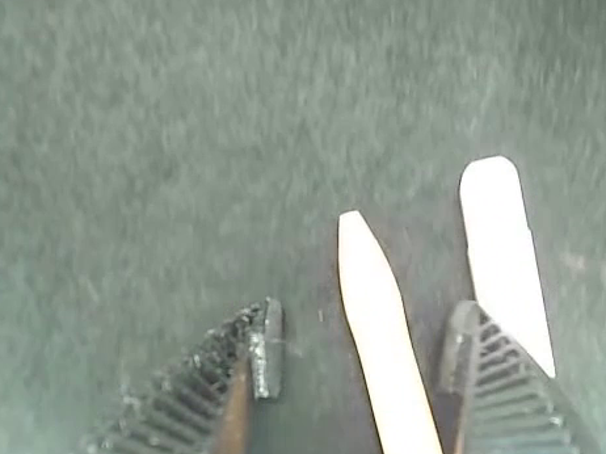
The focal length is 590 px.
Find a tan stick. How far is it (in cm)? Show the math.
Position in the image: (386, 375)
Edge pixels: (368, 389), (420, 376)
Size in pixels = √((420 - 368)² + (389 - 376)²) = 54 px
True size ≈ 1.0 cm
Distance = focal length × true size / size in pixels = 590 × 1.0 / 54 = 10.9 cm
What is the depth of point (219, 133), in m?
0.11
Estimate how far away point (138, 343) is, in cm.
11.3
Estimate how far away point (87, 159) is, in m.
0.11
